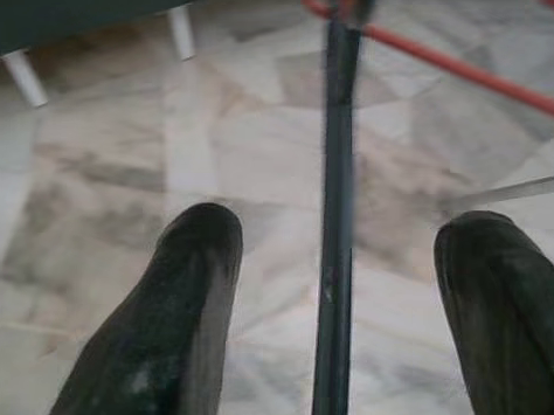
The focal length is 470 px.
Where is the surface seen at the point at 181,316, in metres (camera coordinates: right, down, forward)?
(-0.013, 0.015, 0.064)

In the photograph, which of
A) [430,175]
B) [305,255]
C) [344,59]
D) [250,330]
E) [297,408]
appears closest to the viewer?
[344,59]

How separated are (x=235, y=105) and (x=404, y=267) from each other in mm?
592

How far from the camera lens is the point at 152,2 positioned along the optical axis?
999 mm

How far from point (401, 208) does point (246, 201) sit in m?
0.337

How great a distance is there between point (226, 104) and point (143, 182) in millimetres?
305

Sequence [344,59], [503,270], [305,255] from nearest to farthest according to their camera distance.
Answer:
[503,270] → [344,59] → [305,255]

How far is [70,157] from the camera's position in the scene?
1.083 m

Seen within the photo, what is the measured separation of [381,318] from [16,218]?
2.518 feet

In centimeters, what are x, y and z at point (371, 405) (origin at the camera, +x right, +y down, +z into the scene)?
(15.9, 33.4, 77.2)

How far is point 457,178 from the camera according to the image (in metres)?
1.031

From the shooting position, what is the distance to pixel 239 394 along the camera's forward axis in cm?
79.5

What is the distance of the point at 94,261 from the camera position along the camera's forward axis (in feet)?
3.047

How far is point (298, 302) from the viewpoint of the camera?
2.906 feet

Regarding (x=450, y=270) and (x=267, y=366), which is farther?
(x=267, y=366)

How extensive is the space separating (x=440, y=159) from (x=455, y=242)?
1.041m

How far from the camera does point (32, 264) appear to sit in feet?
3.028

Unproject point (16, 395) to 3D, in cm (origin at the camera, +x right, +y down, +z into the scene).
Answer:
(-44.3, 32.2, 80.6)

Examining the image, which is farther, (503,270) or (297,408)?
(297,408)

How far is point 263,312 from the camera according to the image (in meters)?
0.877

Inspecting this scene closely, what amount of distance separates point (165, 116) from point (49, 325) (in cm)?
55.3

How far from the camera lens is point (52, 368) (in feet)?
2.705
